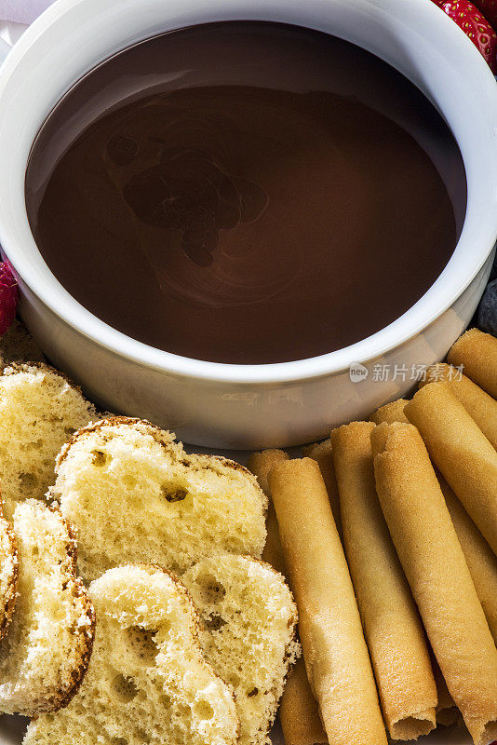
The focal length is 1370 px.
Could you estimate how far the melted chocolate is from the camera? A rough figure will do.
39 cm
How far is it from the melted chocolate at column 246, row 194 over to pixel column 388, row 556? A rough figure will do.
11 cm
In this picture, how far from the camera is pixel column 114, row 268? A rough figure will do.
37 cm
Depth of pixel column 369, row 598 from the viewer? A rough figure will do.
36 cm
